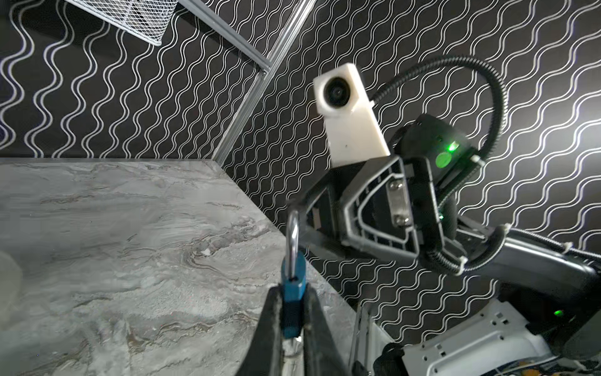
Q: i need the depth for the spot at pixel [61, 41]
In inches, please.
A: The camera is 14.2 inches from the spot at pixel [61, 41].
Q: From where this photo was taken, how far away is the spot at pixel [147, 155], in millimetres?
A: Approximately 624 millimetres.
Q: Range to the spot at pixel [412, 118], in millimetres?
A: It's 583 millimetres away.
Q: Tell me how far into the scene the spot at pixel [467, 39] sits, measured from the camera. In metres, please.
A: 0.522 metres.
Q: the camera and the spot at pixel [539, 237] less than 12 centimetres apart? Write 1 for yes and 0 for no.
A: 0
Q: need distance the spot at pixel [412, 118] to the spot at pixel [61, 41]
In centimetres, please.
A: It comes to 76.5 centimetres.
